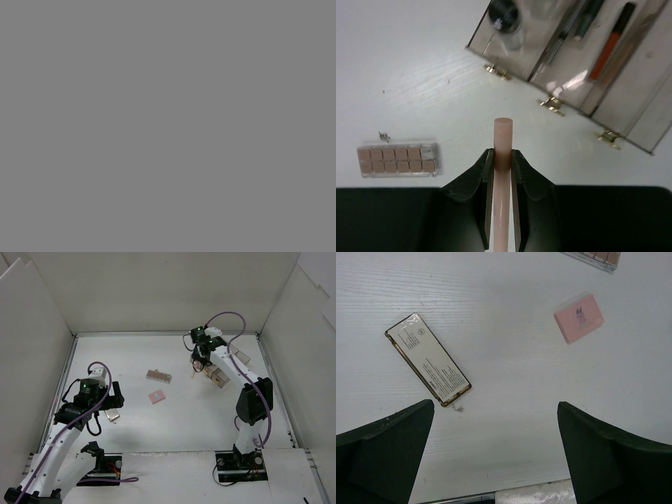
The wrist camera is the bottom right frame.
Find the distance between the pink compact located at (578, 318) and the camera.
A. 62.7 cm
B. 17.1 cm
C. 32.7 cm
C.
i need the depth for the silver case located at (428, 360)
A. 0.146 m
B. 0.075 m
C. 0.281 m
C.
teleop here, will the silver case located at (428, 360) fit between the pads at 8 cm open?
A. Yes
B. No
A.
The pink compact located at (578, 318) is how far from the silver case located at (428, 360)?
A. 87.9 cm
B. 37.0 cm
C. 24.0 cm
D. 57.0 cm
C.
